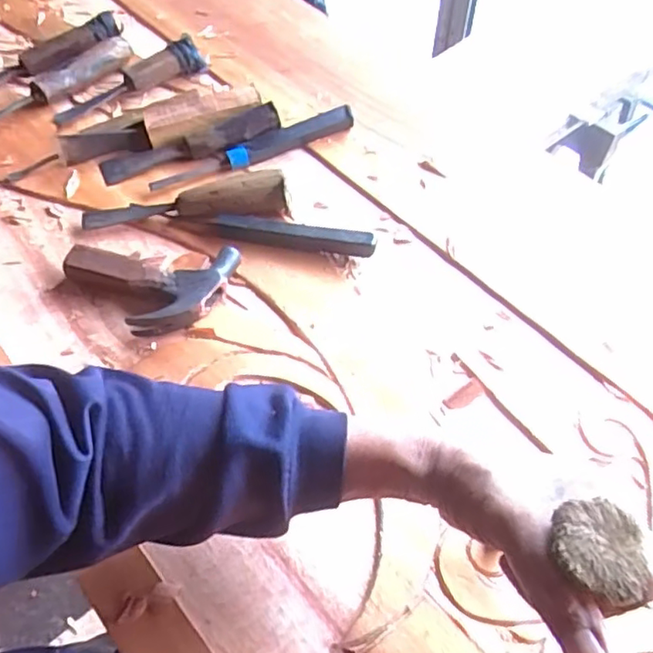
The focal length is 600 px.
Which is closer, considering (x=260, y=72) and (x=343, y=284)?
(x=343, y=284)

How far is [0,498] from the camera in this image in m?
0.276

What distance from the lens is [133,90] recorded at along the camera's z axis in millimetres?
709

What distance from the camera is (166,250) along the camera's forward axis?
57.9 cm

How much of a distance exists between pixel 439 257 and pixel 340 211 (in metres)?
0.116

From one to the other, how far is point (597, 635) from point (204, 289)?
38.2 cm

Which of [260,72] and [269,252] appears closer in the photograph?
[269,252]

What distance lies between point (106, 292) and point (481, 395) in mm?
341

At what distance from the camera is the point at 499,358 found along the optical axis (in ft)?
1.676

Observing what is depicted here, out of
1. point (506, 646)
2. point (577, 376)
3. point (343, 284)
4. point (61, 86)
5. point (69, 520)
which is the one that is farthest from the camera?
point (61, 86)

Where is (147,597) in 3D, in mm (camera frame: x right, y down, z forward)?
(-121, 183, 407)

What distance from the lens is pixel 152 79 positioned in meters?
0.706

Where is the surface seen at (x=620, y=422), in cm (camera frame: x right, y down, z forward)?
(23.1, 7.5, 47.2)

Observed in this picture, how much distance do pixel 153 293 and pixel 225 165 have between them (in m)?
0.187

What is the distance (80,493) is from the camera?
1.065ft

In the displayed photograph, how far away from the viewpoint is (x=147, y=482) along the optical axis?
1.091 feet

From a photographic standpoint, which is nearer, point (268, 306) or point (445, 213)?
point (268, 306)

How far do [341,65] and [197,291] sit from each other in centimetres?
37.8

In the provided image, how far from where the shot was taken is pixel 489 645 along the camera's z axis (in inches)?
15.34

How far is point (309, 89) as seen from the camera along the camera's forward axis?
701 mm

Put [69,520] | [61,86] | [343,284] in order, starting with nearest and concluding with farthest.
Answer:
[69,520] < [343,284] < [61,86]

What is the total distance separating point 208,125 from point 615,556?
0.549m

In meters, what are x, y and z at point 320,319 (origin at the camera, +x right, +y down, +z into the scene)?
(-0.005, -0.006, 0.537)
